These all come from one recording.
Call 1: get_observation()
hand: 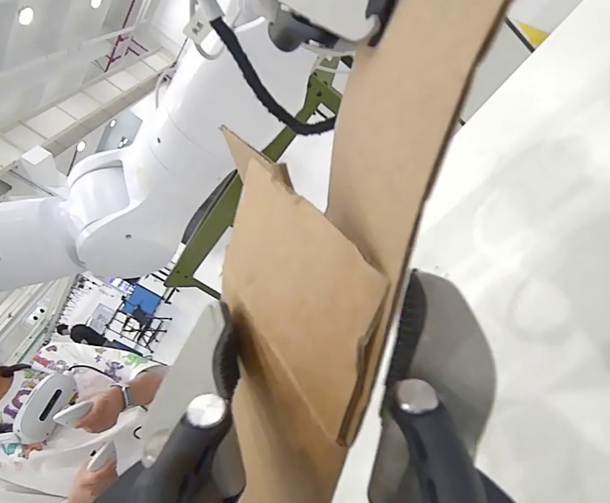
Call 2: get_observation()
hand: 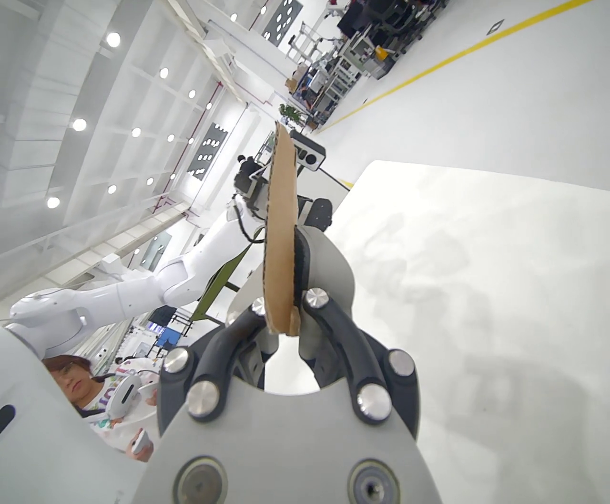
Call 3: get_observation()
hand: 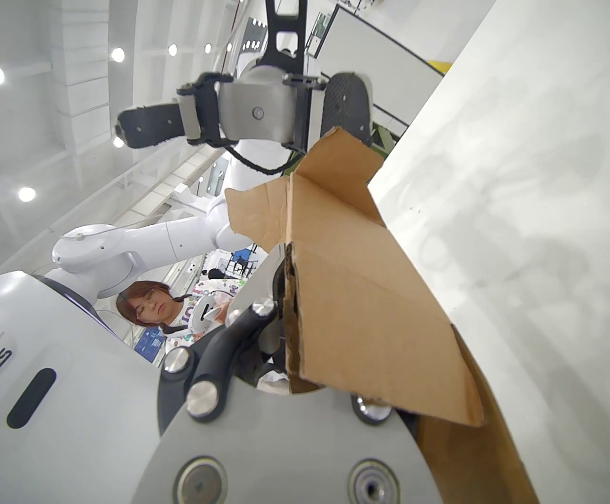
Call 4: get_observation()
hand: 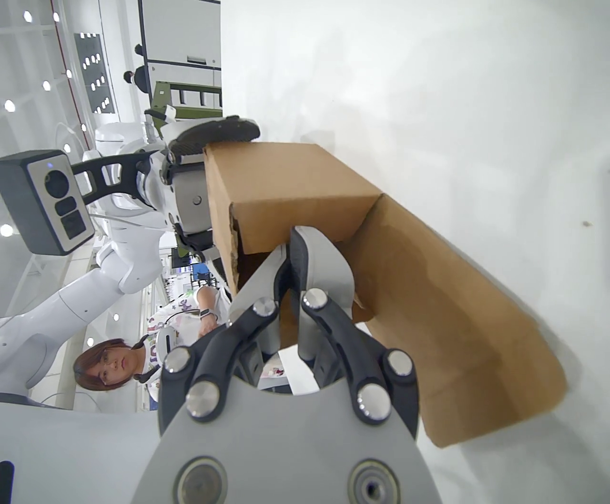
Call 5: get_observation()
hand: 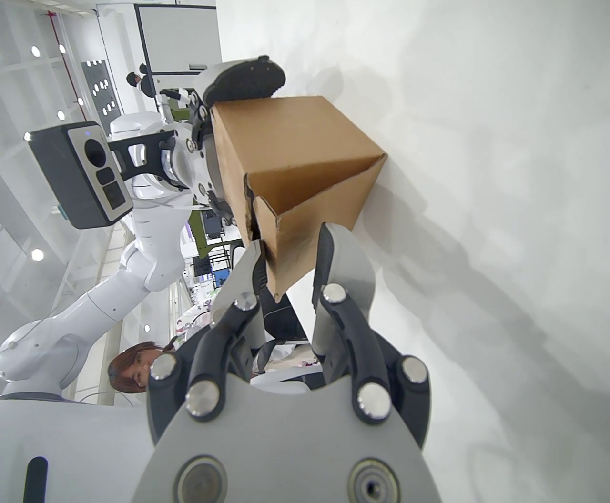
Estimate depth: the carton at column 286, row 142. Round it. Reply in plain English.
As far as I can tell, the carton at column 286, row 142 is 12 cm from the camera.
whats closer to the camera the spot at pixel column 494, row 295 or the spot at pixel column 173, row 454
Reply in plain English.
Measured from the camera, the closer of the spot at pixel column 494, row 295 and the spot at pixel column 173, row 454 is the spot at pixel column 173, row 454.
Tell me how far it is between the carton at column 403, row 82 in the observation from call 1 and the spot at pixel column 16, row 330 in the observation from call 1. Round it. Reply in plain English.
Taking depth into account, the carton at column 403, row 82 in the observation from call 1 and the spot at pixel column 16, row 330 in the observation from call 1 are 610 cm apart.
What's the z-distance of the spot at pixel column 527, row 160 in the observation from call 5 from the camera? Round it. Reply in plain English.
The depth of the spot at pixel column 527, row 160 in the observation from call 5 is 7 cm.
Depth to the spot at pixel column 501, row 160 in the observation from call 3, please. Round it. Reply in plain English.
The spot at pixel column 501, row 160 in the observation from call 3 lies at roughly 23 cm from the camera.
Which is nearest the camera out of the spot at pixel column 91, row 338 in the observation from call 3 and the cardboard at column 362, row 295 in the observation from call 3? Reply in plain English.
Of the spot at pixel column 91, row 338 in the observation from call 3 and the cardboard at column 362, row 295 in the observation from call 3, the shallower in depth is the cardboard at column 362, row 295 in the observation from call 3.
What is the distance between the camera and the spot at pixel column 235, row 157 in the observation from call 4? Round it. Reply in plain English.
From where the picture was taken, the spot at pixel column 235, row 157 in the observation from call 4 is about 13 cm away.
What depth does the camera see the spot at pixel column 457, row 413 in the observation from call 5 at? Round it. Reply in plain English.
The spot at pixel column 457, row 413 in the observation from call 5 lies at roughly 12 cm from the camera.
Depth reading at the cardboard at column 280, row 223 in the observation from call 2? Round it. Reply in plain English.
The z-distance from the camera to the cardboard at column 280, row 223 in the observation from call 2 is 9 cm.
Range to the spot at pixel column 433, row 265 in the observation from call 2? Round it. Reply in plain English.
The camera sees the spot at pixel column 433, row 265 in the observation from call 2 at a depth of 29 cm.
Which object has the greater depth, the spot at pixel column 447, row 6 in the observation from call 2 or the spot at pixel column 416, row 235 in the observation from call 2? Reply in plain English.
When the spot at pixel column 447, row 6 in the observation from call 2 and the spot at pixel column 416, row 235 in the observation from call 2 are compared by camera distance, the farther is the spot at pixel column 447, row 6 in the observation from call 2.
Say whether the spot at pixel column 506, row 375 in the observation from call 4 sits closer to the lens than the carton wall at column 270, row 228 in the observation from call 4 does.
Yes.
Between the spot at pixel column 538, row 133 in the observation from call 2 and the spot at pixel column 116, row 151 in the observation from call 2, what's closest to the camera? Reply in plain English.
Depth-wise, of the spot at pixel column 538, row 133 in the observation from call 2 and the spot at pixel column 116, row 151 in the observation from call 2, the nearer is the spot at pixel column 538, row 133 in the observation from call 2.
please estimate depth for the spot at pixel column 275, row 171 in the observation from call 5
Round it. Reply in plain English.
The distance from the camera to the spot at pixel column 275, row 171 in the observation from call 5 is 11 cm.
